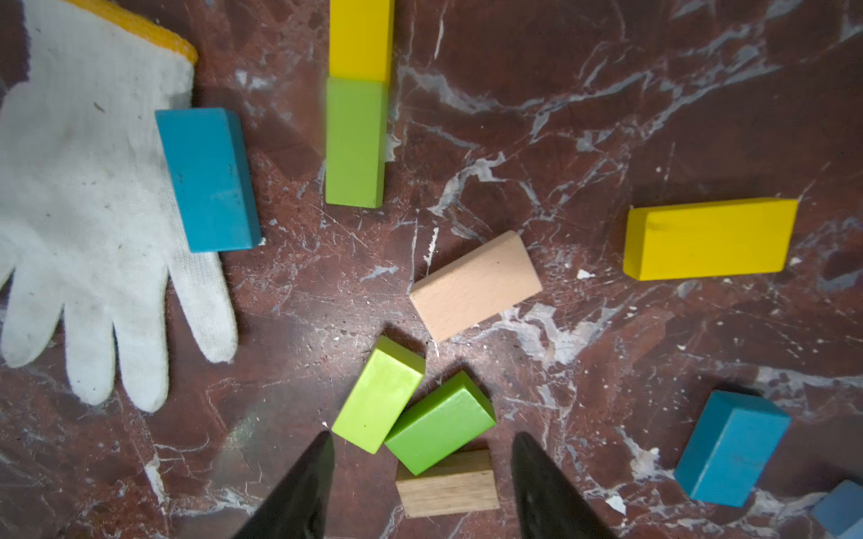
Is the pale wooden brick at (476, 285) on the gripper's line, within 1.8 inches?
yes
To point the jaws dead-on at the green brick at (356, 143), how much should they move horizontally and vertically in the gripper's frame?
The alignment correction needed for the green brick at (356, 143) in the end effector's frame is 3.1 centimeters left and 7.5 centimeters up.
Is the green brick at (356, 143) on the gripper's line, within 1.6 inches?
no
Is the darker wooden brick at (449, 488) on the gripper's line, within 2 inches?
no
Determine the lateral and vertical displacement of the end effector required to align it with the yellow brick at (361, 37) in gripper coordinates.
The sideways and vertical offset from the gripper's axis to the yellow brick at (361, 37) is 2.6 centimeters left and 11.2 centimeters up.
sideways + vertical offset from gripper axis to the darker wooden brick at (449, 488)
In the gripper frame, pointing the fingers straight at the darker wooden brick at (449, 488) calls for a shift of 1.5 centimeters right and 10.2 centimeters down.
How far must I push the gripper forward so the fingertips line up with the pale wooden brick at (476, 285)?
6.6 centimeters in the pointing direction.
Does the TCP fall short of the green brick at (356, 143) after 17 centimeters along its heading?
no
